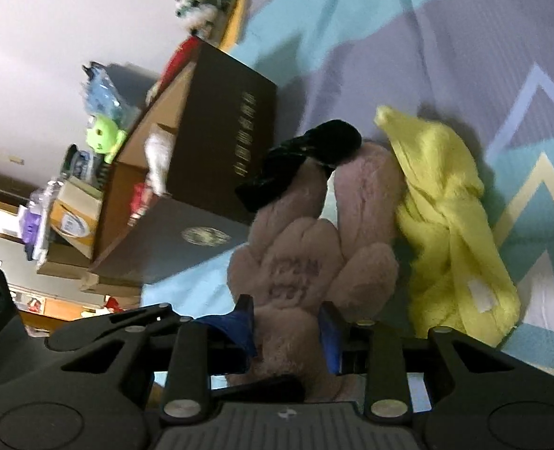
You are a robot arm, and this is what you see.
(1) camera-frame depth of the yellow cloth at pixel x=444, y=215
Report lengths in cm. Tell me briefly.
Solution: Its depth is about 16.1 centimeters.
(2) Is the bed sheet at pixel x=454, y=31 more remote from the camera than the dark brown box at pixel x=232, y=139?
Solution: No
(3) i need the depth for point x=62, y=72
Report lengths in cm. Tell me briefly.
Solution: Its depth is about 88.5 centimeters.
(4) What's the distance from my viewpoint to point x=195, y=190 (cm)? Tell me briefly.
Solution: About 28.2 centimeters.
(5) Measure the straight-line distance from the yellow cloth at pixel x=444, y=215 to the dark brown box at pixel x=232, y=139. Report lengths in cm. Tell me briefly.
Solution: About 21.9 centimeters apart.
